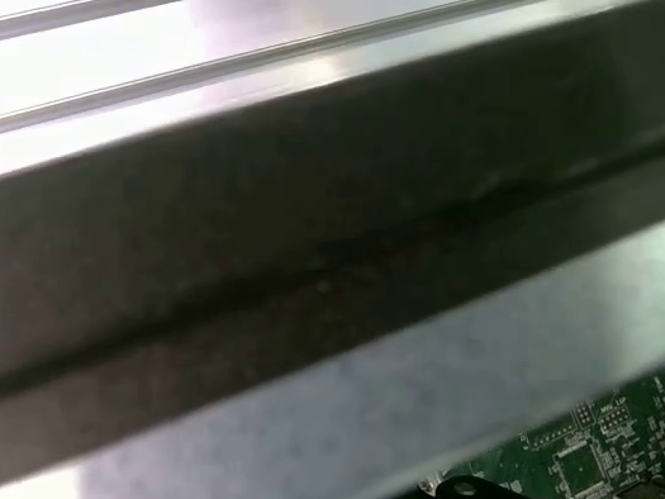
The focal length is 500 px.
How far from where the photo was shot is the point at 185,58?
19.9 cm

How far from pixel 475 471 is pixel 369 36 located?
178 millimetres

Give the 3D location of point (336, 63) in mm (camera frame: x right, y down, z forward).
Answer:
(2, -78, 212)

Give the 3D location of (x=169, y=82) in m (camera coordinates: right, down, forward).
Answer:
(-0.065, -0.066, 0.195)

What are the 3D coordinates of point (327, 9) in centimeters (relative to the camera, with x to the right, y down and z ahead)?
(-0.2, -10.4, 21.6)

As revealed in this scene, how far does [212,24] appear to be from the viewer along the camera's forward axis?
0.204m

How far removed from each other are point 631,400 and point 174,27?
231mm

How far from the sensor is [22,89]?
18.2 cm

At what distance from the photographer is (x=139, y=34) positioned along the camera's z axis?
0.197m

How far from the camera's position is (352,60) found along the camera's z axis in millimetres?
213

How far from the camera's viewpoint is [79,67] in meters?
0.188

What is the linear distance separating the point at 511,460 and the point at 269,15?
198 millimetres

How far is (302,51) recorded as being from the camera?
0.209m

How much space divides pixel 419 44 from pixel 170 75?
0.353 feet

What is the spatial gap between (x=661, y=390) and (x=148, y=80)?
0.765 feet

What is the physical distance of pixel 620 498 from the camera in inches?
7.32

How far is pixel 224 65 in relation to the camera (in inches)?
7.94
